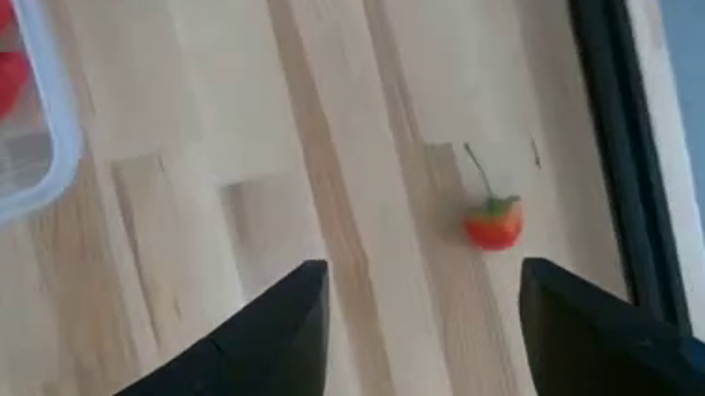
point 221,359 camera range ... 6.9 centimeters
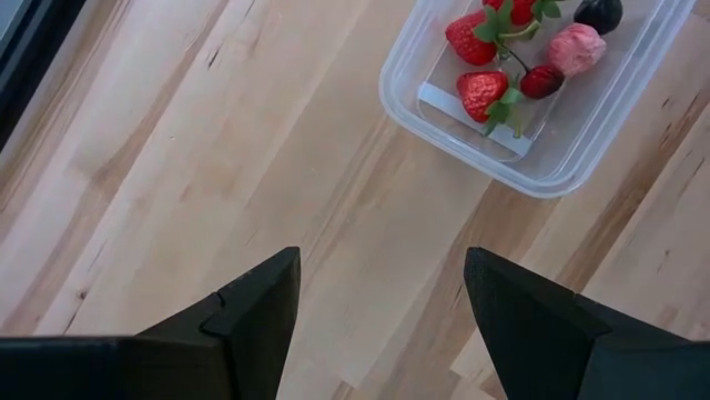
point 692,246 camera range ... 23.4 centimeters
